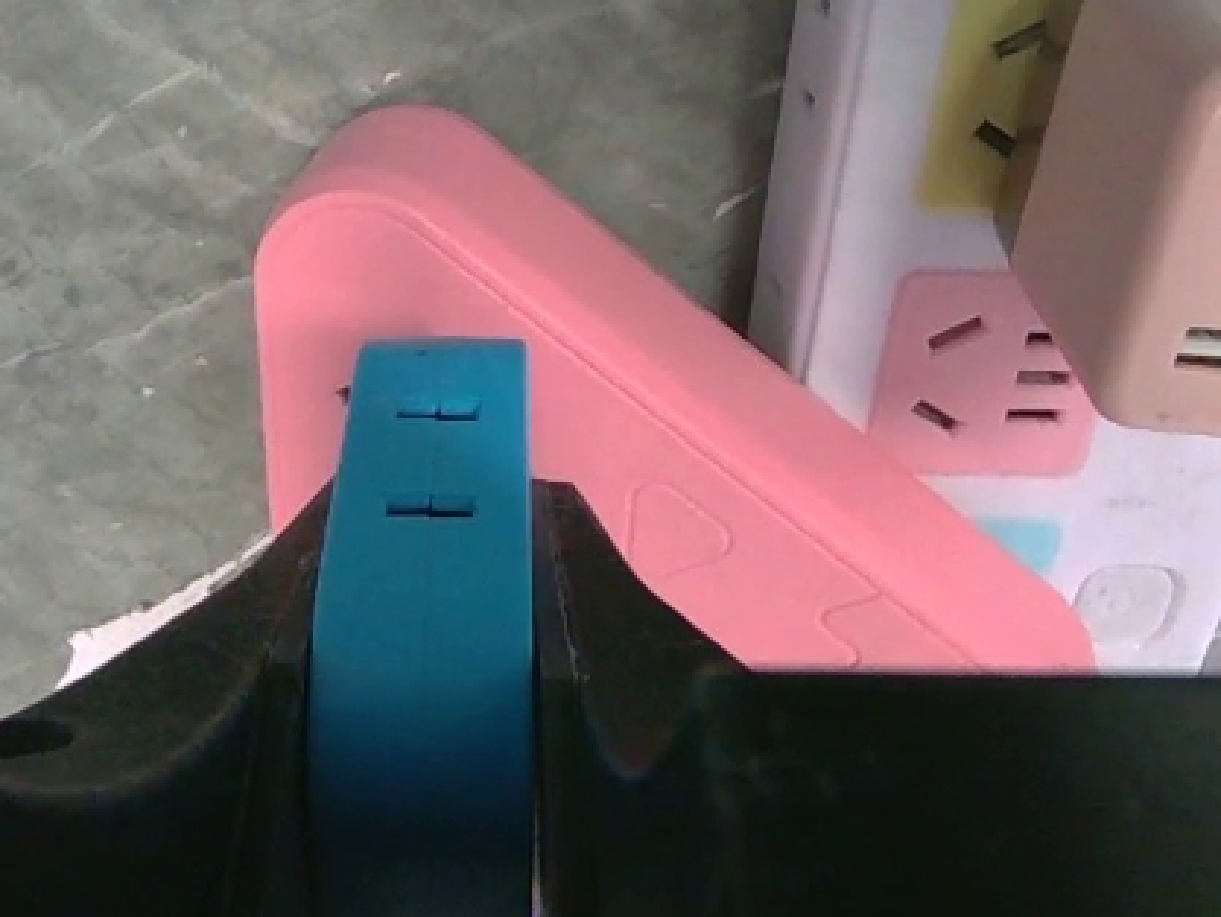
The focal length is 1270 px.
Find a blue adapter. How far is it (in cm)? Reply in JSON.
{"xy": [425, 614], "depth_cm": 9.3}
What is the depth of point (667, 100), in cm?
18.5
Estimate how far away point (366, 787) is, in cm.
8.7
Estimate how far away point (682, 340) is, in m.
0.154
